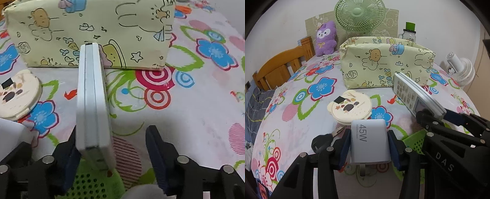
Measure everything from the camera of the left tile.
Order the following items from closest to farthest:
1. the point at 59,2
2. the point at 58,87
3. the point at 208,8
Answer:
the point at 59,2
the point at 58,87
the point at 208,8

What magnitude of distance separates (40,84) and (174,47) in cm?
20.0

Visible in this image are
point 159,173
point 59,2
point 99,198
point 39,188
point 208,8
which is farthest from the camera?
point 208,8

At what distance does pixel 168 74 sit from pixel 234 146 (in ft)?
0.387

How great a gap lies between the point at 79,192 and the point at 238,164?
0.489ft

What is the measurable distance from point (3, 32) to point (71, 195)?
415mm

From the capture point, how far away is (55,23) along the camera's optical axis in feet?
0.474

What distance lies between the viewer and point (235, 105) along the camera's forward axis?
16.0cm

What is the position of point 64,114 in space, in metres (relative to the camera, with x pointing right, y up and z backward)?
(-0.060, -0.016, -0.156)

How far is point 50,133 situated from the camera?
143 millimetres

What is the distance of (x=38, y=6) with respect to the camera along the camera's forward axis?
12.6 centimetres

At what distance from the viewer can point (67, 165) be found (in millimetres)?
73

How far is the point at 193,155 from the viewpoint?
5.06 inches

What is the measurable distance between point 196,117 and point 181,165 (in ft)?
0.321

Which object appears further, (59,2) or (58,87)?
(58,87)

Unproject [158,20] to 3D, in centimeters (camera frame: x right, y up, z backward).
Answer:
(3.7, 7.8, -14.1)

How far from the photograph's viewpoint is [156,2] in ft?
0.411

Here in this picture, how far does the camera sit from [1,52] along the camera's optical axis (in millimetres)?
240

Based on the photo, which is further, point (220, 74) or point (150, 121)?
point (220, 74)

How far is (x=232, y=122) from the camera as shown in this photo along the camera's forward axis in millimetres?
147

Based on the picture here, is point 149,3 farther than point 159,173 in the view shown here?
Yes

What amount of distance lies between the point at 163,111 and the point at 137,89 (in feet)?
0.125

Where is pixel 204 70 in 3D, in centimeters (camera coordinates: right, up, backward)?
(11.4, 3.9, -19.7)
